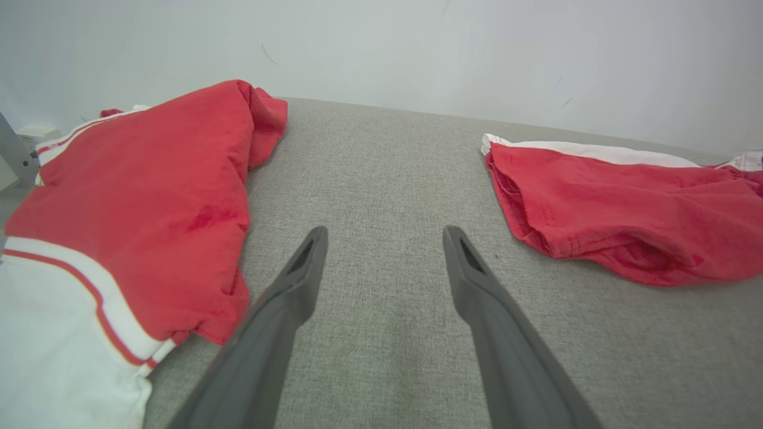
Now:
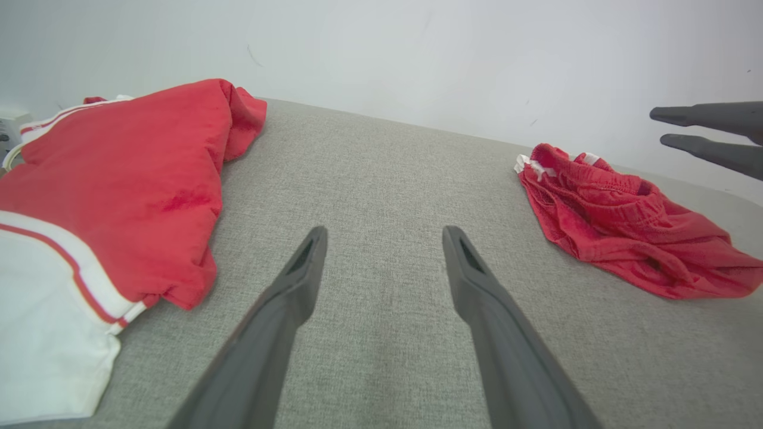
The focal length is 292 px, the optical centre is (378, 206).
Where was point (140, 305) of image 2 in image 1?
[169, 343]
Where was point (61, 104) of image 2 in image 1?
[84, 118]
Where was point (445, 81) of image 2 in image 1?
[470, 65]
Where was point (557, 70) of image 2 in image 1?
[592, 44]
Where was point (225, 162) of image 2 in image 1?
[249, 170]
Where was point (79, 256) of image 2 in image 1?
[102, 287]
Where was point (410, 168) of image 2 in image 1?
[446, 164]
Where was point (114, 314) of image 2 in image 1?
[141, 355]
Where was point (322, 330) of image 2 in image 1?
[371, 360]
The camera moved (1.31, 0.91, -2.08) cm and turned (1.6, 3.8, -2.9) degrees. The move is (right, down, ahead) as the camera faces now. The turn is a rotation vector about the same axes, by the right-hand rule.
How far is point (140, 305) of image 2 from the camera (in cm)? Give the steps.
In image 1: (169, 343)
Lens distortion: small
With the camera's turn undone = (169, 343) rotated by (-1.6, -3.8, 2.9) degrees = (128, 349)
Parallax in y = 349 − 305 = 44 px
Pixels from centre = 349 − 206 = 143 px
Depth = (focal length × move down − pixels from centre × move ahead) ÷ parallax = (292 × 0.91 − 143 × (-2.08)) ÷ 44 = (265.72 − (-297.44)) ÷ 44 = 563.16 ÷ 44 = 12.8 cm
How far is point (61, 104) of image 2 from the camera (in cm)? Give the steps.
In image 1: (84, 118)
Lens distortion: too large to triangulate
Depth ≈ 57.6 cm
